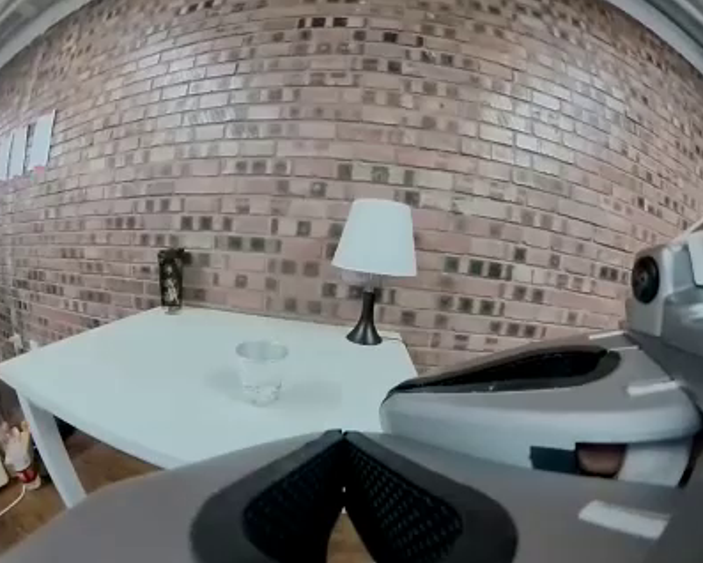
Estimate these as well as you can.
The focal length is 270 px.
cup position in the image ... column 262, row 369
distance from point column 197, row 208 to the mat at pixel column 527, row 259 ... No mat visible.
